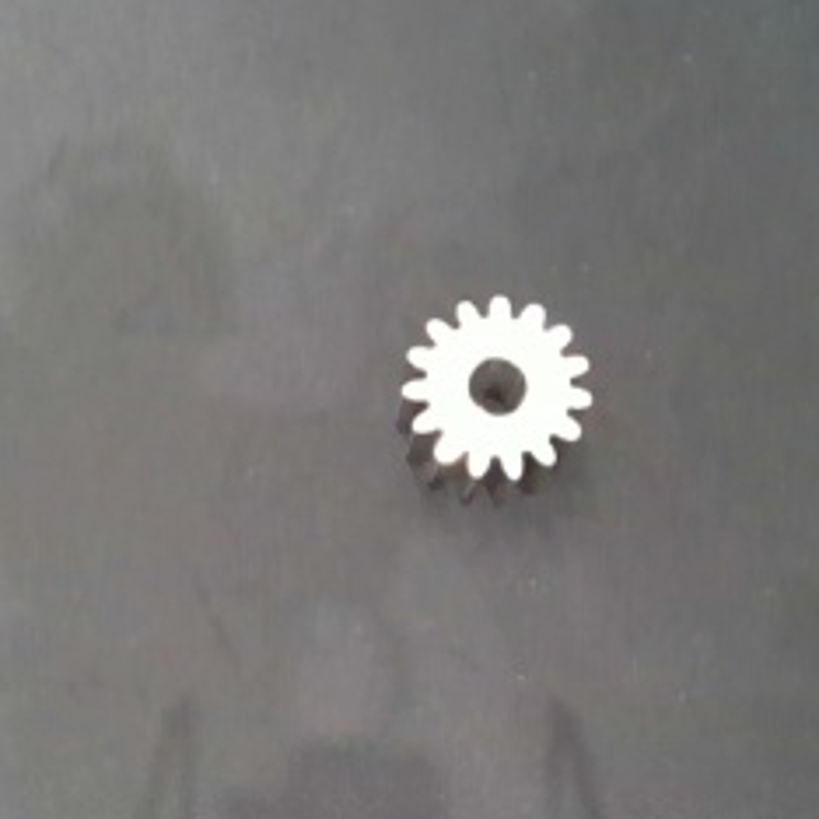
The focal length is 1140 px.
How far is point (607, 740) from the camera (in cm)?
32.1
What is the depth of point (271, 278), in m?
0.340
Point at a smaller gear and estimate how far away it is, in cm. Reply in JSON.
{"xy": [491, 397], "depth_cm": 32.2}
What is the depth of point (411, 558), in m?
0.328
